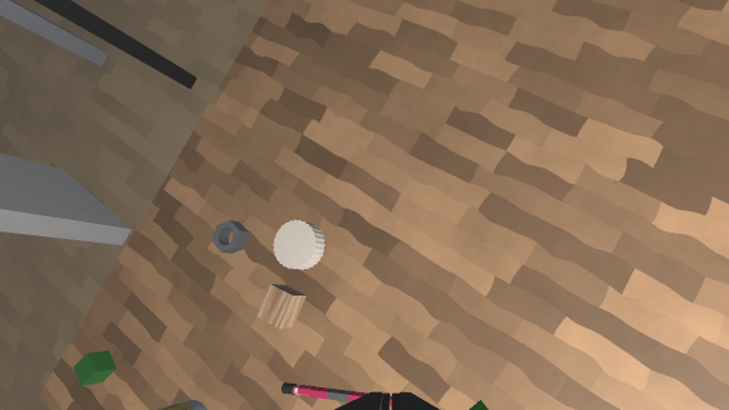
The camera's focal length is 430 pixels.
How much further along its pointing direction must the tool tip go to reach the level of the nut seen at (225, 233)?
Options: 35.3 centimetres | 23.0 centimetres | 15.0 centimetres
35.3 centimetres
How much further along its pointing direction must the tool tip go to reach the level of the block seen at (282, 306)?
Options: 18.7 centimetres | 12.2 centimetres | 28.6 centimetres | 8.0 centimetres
28.6 centimetres
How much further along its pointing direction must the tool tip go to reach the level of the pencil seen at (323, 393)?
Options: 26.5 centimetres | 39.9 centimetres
26.5 centimetres
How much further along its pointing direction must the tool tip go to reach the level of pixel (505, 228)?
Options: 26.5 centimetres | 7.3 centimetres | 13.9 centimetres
26.5 centimetres
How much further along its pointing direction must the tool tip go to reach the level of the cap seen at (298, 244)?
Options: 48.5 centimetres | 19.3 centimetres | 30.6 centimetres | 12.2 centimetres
30.6 centimetres
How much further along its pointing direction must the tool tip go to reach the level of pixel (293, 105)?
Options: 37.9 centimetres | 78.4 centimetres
37.9 centimetres
